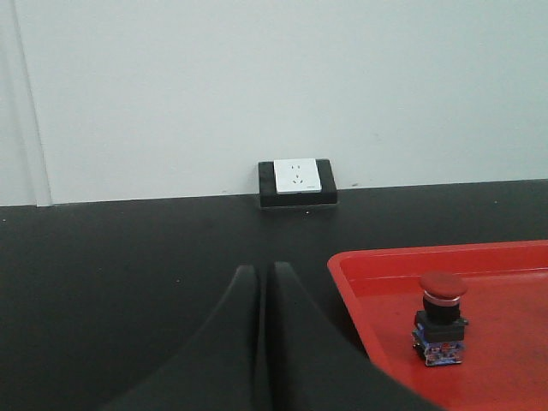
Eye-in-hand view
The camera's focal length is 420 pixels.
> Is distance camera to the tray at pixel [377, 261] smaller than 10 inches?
nope
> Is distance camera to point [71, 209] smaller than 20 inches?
nope
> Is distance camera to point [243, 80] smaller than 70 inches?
yep
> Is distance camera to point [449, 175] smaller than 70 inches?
yep
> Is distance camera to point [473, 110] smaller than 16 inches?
nope
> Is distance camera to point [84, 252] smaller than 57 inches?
yep
